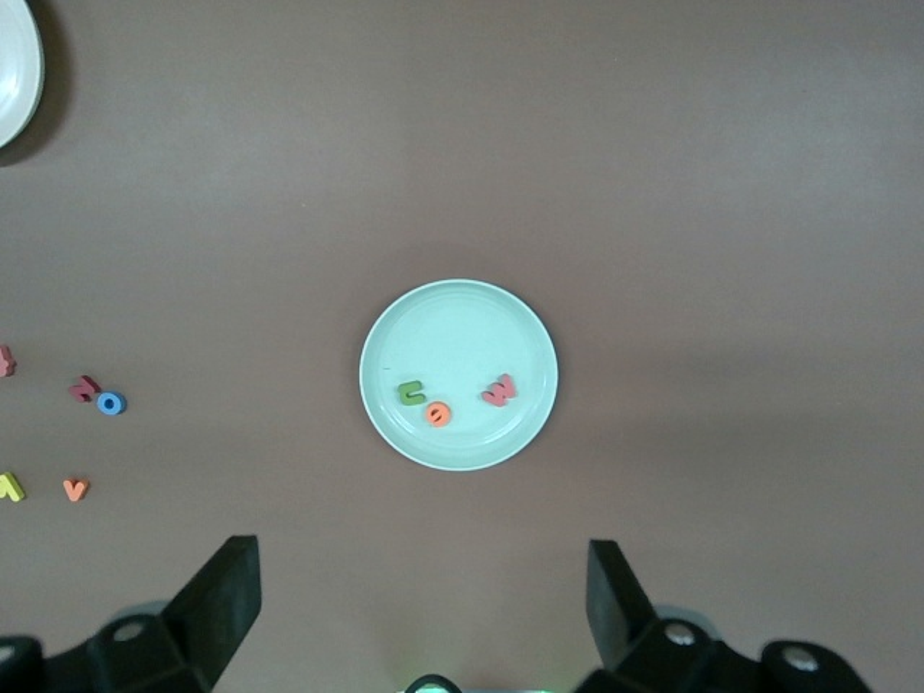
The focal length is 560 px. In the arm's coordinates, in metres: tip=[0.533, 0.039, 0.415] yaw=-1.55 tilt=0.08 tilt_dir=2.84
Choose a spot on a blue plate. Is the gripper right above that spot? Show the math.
Blue plate: at (454, 335)
Where the gripper would land: (460, 331)
Offset right in the image ≈ -0.006 m
Offset up in the image ≈ -0.004 m
Image right, in the arm's axes = (cos(yaw), sin(yaw)) = (cos(-1.55), sin(-1.55)) = (0.021, -1.000)
Image up, in the arm's axes = (-sin(yaw), cos(yaw)) = (1.000, 0.021)
Move = offset right * image right + offset up * image up = -0.006 * (0.021, -1.000) + (-0.004) * (1.000, 0.021) = (-0.004, 0.006) m
New position = tip + move = (0.533, 0.039) + (-0.004, 0.006) = (0.529, 0.045) m
Length of the move = sqrt((-0.004)^2 + 0.006^2) = 0.007 m
Lined up (within 0.02 m)? 0.007 < 0.02, so yes
